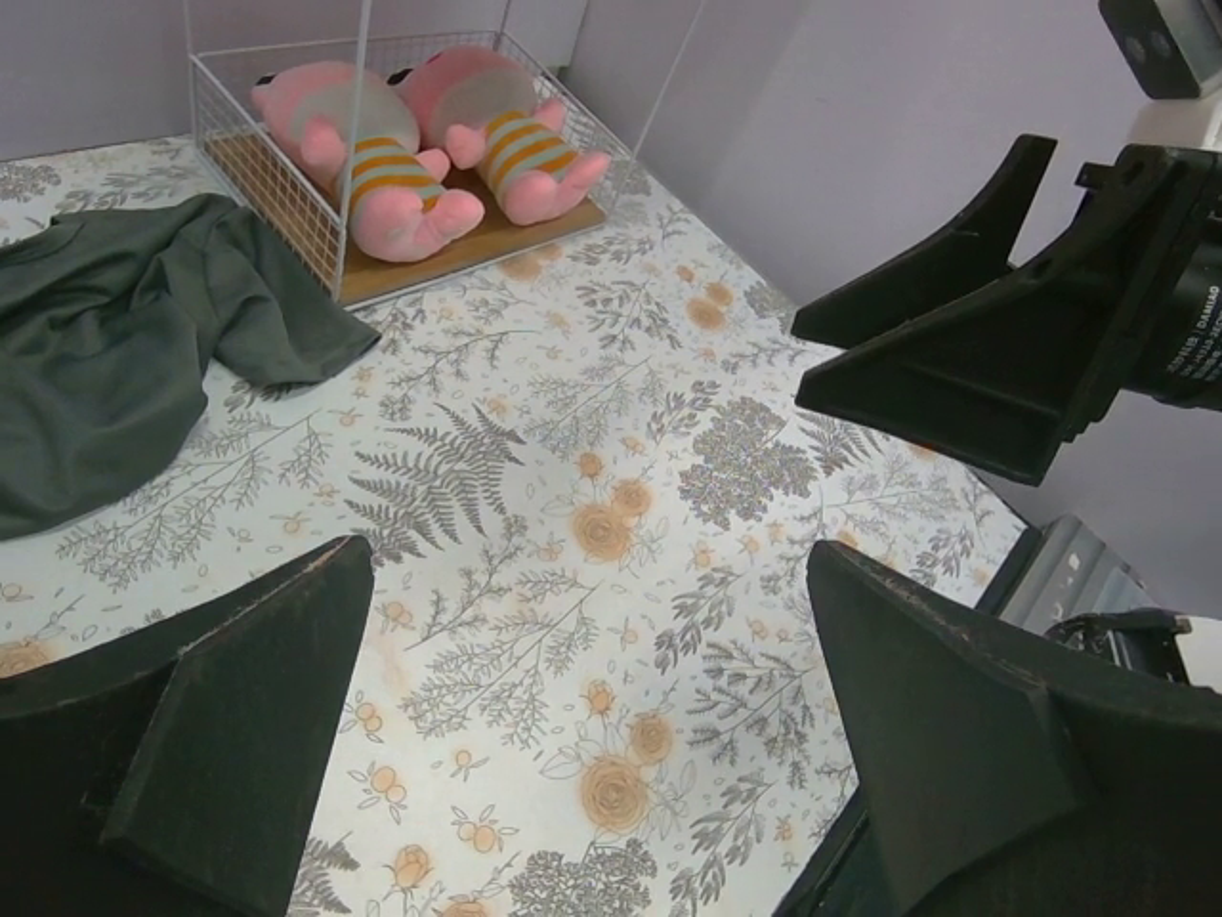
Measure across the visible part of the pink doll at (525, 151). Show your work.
Real span ≈ 16.7 cm
Edges: (430, 61), (577, 201)
Apparent span = √((577 − 430)² + (201 − 61)²) = 203 px
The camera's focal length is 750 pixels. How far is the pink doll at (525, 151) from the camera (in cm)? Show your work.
Depth = focal length × real span / apparent span = 750 × 16.7 / 203 = 61.7 cm
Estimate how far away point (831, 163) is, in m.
0.729
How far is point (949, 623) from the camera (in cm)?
9.7
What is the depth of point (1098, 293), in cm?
21.2
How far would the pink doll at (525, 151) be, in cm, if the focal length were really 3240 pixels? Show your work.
Depth = focal length × real span / apparent span = 3240 × 16.7 / 203 = 266.5 cm
